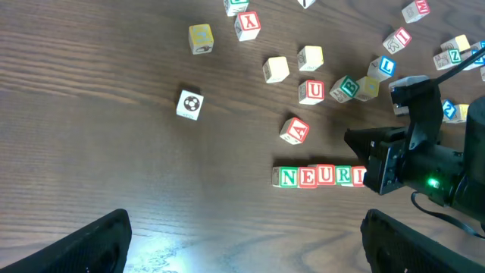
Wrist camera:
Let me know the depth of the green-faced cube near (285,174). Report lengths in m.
around 0.358 metres
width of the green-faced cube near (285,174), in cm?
around 3.7 centimetres
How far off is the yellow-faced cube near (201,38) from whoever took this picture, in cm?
around 35.6 centimetres
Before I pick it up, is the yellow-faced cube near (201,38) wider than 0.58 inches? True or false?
true
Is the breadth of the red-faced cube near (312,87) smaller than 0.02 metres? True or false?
false
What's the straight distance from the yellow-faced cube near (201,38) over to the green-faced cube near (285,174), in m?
around 0.231 metres
